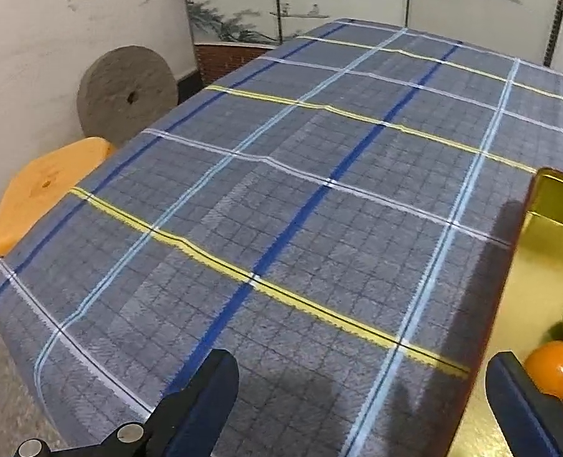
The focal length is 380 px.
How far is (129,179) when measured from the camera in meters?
0.353

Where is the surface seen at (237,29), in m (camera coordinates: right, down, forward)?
(-0.217, -0.826, 1.447)

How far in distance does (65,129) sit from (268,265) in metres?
1.454

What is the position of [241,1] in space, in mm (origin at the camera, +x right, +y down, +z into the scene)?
(-199, -900, 1337)

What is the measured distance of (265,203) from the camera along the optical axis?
0.991 feet

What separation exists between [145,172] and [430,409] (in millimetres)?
317

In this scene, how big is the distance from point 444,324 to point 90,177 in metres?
0.357

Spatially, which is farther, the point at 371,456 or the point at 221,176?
the point at 221,176

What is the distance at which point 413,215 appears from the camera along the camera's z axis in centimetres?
27.3

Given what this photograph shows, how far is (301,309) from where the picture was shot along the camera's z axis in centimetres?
23.0

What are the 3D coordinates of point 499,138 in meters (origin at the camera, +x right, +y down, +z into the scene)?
(0.218, -0.096, 0.336)

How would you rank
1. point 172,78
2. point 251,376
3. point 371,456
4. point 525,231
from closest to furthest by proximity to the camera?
point 371,456 < point 251,376 < point 525,231 < point 172,78

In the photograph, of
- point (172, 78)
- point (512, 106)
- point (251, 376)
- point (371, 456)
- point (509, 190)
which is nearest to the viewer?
point (371, 456)

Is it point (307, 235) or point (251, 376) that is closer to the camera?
point (251, 376)

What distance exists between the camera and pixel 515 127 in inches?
13.79

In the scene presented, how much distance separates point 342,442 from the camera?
170 mm

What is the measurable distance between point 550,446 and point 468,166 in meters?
0.294

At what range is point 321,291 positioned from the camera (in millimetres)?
238

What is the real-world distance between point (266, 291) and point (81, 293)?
14.7cm

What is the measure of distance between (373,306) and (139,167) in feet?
0.876

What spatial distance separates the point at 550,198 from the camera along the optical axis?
0.790 feet

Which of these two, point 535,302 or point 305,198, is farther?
point 305,198

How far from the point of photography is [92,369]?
21.6 centimetres
